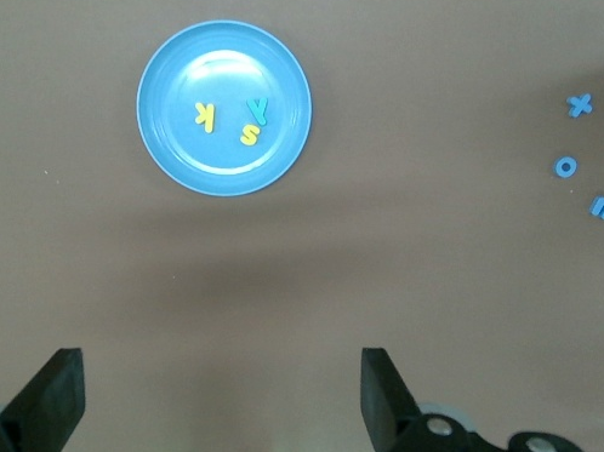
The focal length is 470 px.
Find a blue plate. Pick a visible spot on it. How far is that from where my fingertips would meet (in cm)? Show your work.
Where the fingertips would meet: at (224, 358), depth ~ 16.4 cm
Blue plate: at (223, 99), depth ~ 54.8 cm
Forward = object depth - fingertip depth = 54.8 - 16.4 = 38.4 cm
Right of the fingertips ~ -2.4 cm
Down from the fingertips ~ -15.7 cm
Straight-line distance = sqrt(forward**2 + right**2 + down**2) = sqrt(38.4**2 + (-2.4)**2 + (-15.7)**2) = 41.6 cm
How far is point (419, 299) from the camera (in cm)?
60.1
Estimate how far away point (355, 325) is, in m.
0.607
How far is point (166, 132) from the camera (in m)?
0.550
